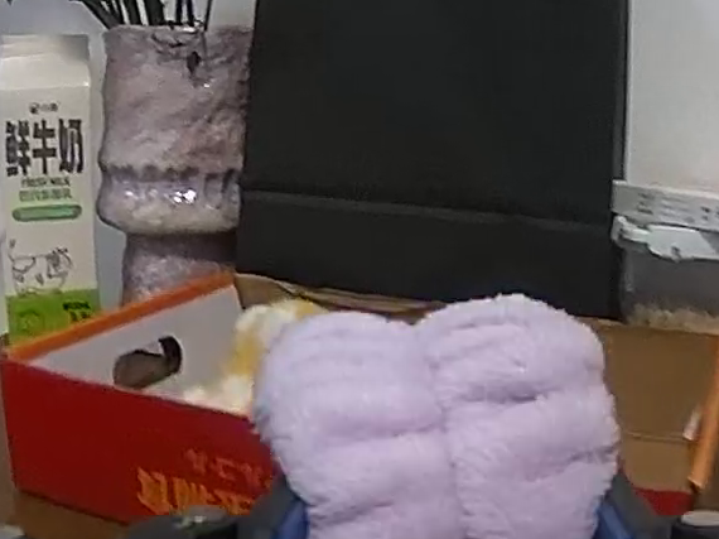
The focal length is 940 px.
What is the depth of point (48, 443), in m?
0.411
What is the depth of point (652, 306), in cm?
58.7
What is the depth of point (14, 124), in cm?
60.6
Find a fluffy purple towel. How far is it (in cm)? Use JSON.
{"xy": [448, 451], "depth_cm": 12.3}
